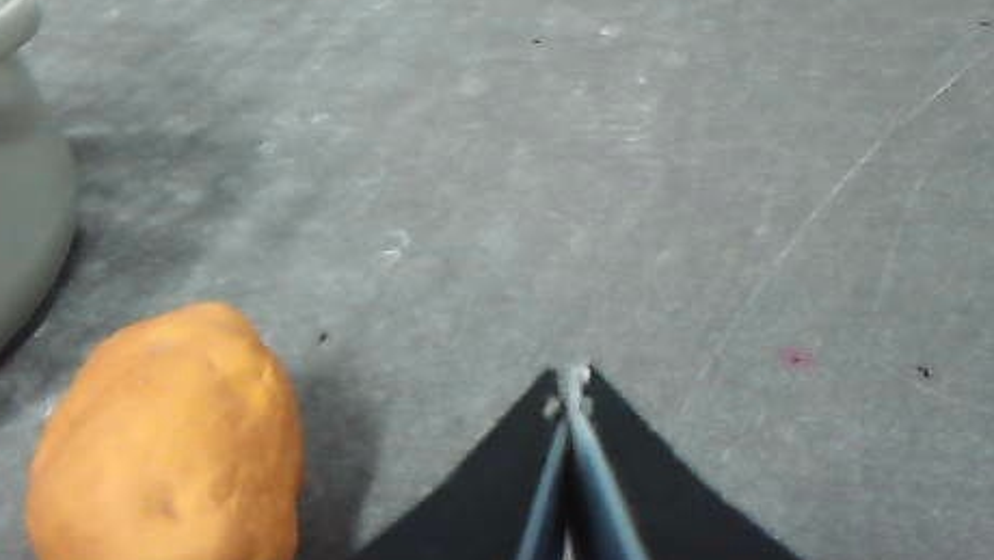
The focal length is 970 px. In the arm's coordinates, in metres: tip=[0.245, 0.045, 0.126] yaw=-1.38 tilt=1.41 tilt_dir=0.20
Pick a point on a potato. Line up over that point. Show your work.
Potato: pixel (169, 444)
Spot straight below the gripper: below the picture
Offset right in the picture ~ -0.098 m
Offset up in the picture ~ 0.065 m
Picture right, in the arm's axes = (cos(yaw), sin(yaw)) = (cos(-1.38), sin(-1.38)) = (0.190, -0.982)
Picture up, in the arm's axes = (-sin(yaw), cos(yaw)) = (0.982, 0.190)
Move = offset right * picture right + offset up * picture up = -0.098 * (0.190, -0.982) + 0.065 * (0.982, 0.190) = (0.045, 0.109) m
New position = tip + move = (0.245, 0.045) + (0.045, 0.109) = (0.290, 0.154) m
Distance to move = sqrt(0.045**2 + 0.109**2) = 0.118 m
Lined up already (within 0.02 m)? 0.118 >= 0.02, so no
